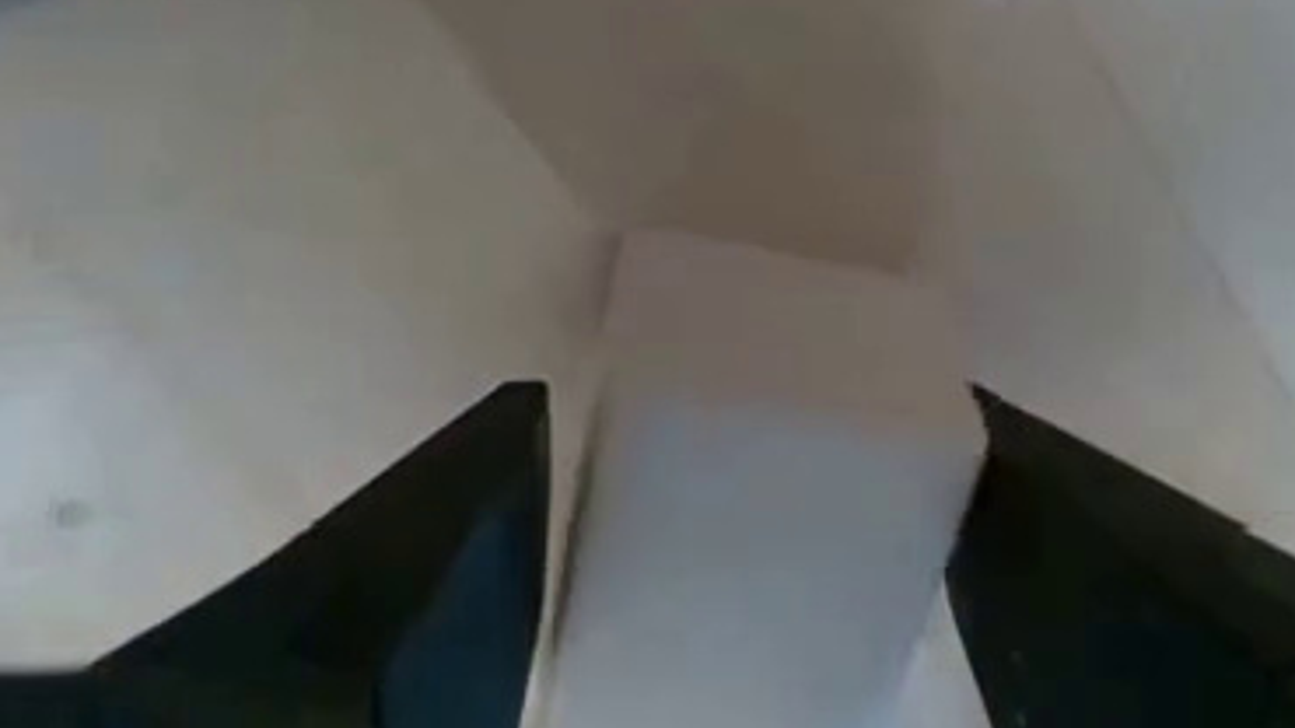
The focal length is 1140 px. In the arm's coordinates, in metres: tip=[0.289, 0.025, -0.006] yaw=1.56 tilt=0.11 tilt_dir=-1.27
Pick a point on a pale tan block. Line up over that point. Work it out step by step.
Pale tan block: pixel (750, 533)
Going straight down, the gripper lands at: (738, 437)
Offset right in the image ≈ 0.002 m
Offset up in the image ≈ 0.004 m
Image right, in the arm's axes = (cos(yaw), sin(yaw)) = (cos(1.56), sin(1.56)) = (0.011, 1.000)
Image up, in the arm's axes = (-sin(yaw), cos(yaw)) = (-1.000, 0.011)
Move = offset right × image right + offset up × image up = 0.002 × (0.011, 1.000) + 0.004 × (-1.000, 0.011) = (-0.004, 0.002) m
Target = tip + move = (0.289, 0.025) + (-0.004, 0.002) = (0.285, 0.027) m
Distance to move = √((-0.004)² + 0.002²) = 0.004 m
Already lined up (within 0.02 m)? 0.004 < 0.02, so yes
